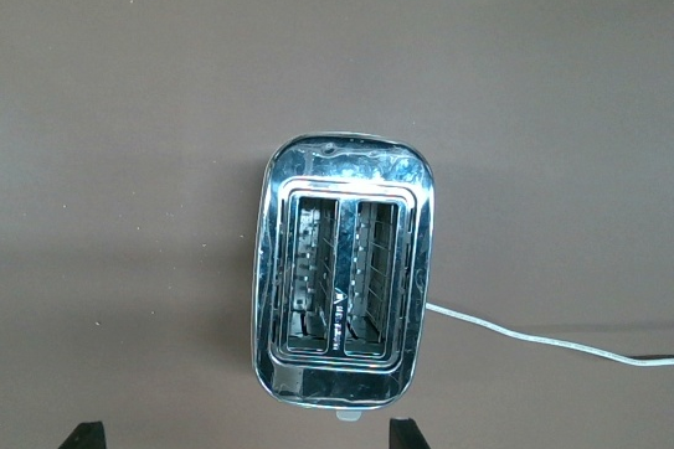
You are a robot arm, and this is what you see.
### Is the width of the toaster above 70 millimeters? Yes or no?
yes

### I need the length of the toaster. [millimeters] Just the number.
248

